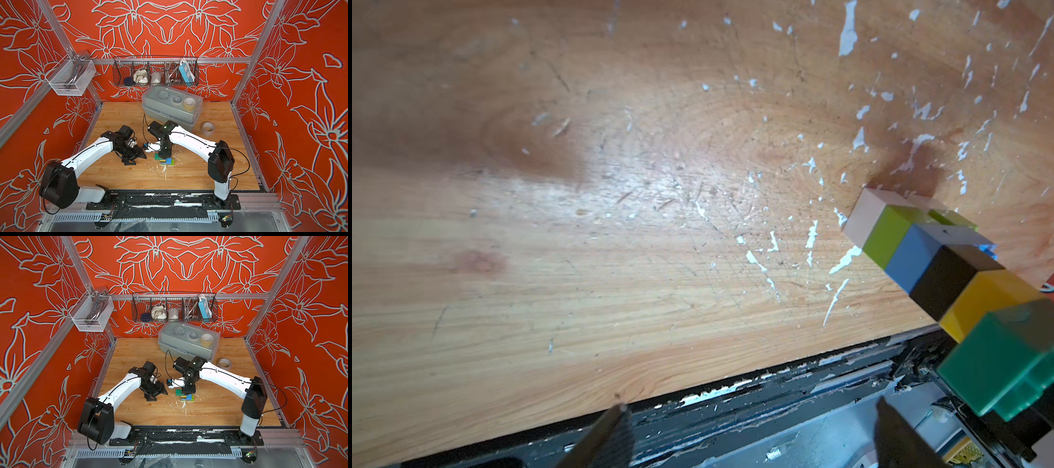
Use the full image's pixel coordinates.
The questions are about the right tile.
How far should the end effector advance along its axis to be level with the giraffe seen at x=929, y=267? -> 7.5 cm
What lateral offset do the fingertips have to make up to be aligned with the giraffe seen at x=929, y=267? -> 9.0 cm to the right
